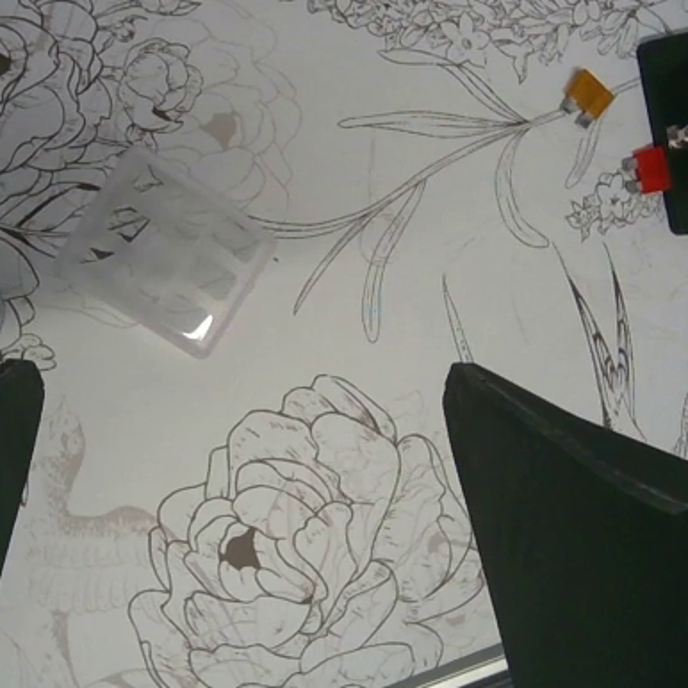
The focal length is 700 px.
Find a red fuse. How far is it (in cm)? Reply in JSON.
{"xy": [649, 177], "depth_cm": 30.0}
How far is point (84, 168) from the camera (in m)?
0.238
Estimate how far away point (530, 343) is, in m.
0.290
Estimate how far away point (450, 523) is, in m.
0.282
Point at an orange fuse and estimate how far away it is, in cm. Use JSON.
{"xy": [587, 97], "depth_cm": 29.0}
